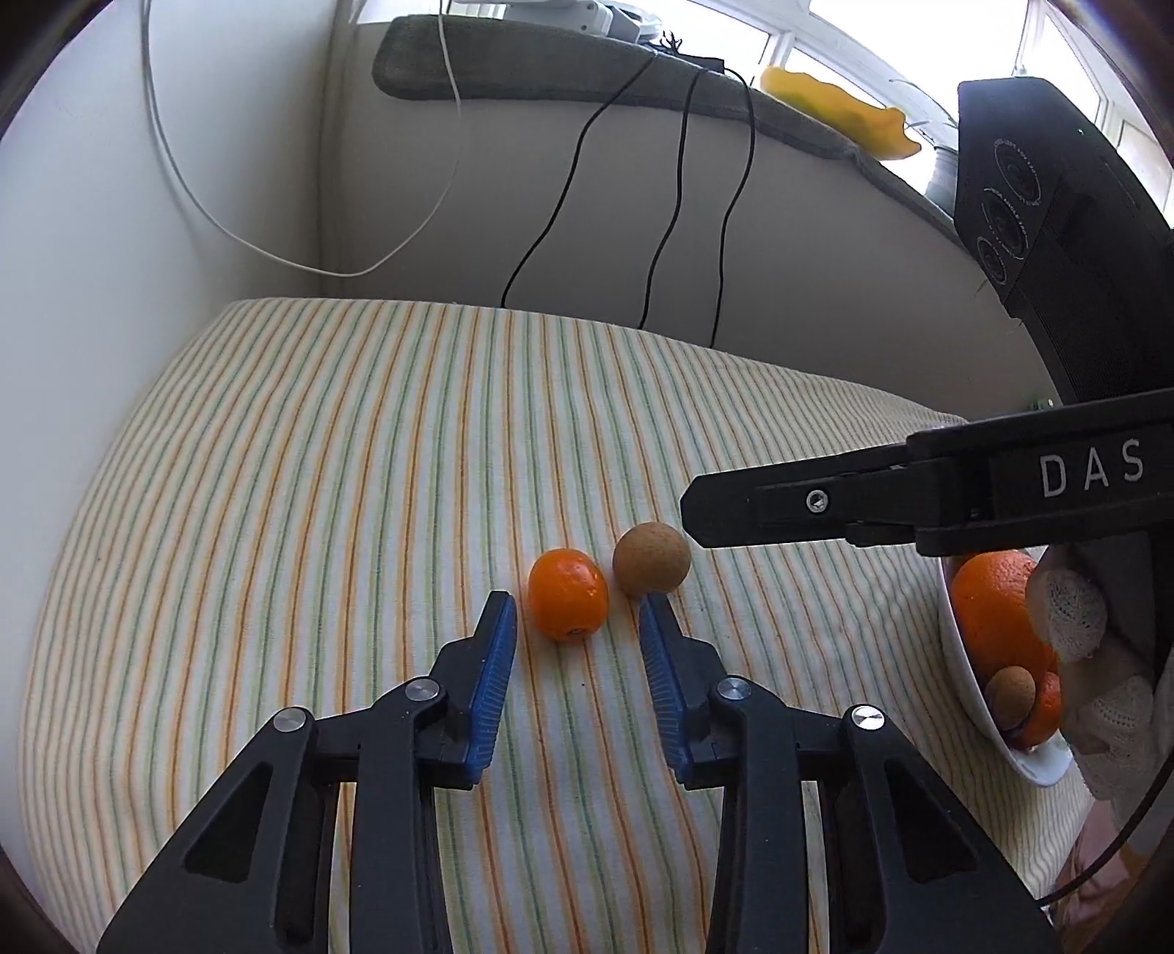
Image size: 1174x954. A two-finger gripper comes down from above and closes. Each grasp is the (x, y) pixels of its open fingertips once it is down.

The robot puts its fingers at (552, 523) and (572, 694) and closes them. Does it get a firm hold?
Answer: Yes

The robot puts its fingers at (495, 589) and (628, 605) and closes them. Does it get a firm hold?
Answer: Yes

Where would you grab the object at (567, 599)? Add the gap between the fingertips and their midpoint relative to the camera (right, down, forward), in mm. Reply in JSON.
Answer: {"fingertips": [[495, 567], [633, 636]], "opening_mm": 49, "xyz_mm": [-4, 36, 136]}

